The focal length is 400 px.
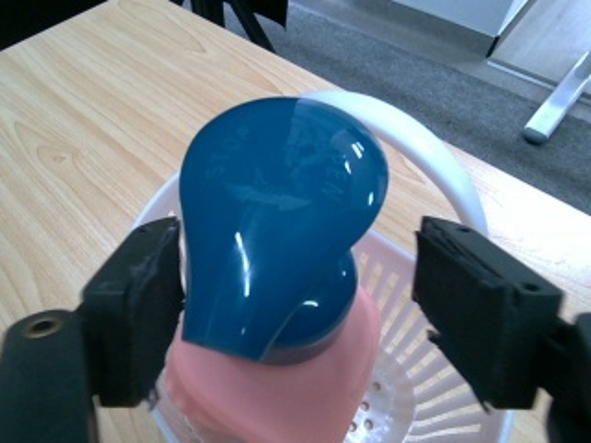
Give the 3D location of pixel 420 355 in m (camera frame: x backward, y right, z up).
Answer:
(-0.181, 0.054, -0.059)

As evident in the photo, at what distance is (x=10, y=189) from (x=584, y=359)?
0.319 m

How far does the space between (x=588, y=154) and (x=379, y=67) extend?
25.89 inches

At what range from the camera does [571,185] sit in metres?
1.116

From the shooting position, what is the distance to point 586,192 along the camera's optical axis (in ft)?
3.625

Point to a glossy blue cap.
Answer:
[279, 222]

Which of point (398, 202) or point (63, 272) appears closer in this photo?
point (63, 272)

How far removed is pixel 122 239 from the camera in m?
0.248

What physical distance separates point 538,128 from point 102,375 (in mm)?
1340

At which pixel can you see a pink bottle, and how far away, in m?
(279,379), 0.116 m

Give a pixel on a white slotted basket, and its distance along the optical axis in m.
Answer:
(427, 157), 0.108 m

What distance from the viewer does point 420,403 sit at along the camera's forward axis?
19.1 centimetres

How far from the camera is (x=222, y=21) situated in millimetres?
1355

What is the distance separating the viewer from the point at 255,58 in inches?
14.25

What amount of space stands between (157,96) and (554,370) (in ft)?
1.075

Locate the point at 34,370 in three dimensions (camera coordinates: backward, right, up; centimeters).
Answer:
(-5.1, -3.5, -2.0)

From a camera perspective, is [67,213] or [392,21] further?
[392,21]

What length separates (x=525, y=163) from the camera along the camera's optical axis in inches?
45.49

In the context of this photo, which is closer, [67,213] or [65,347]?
[65,347]

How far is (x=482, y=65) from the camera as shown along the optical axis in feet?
4.571
